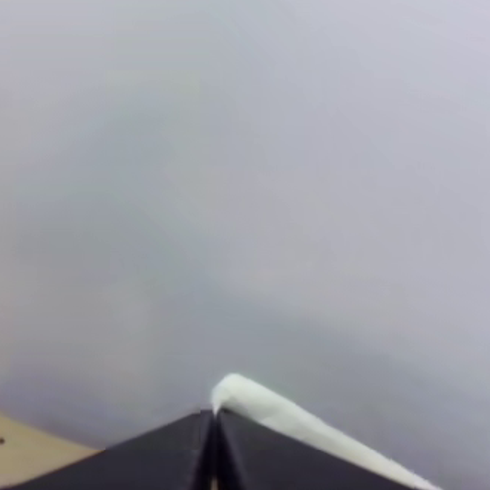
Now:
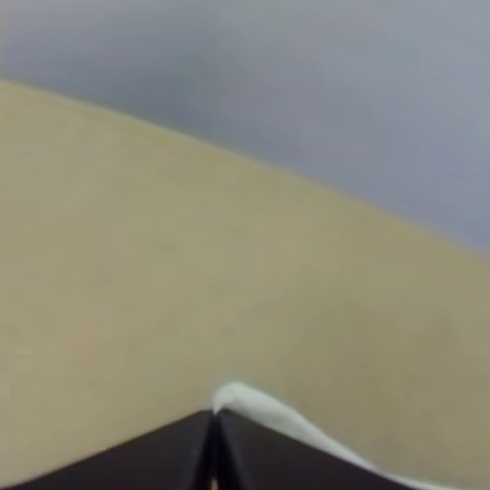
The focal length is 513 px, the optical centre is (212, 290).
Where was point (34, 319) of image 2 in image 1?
out of view
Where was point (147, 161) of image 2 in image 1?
out of view
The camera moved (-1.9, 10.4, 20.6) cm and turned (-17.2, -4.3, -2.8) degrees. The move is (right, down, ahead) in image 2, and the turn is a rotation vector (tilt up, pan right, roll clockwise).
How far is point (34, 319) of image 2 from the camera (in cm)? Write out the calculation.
In image 1: out of view, so can't triangulate
Depth ≈ 19.0 cm
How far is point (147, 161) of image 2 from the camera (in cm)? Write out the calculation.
In image 1: out of view, so can't triangulate
Depth ≈ 24.9 cm
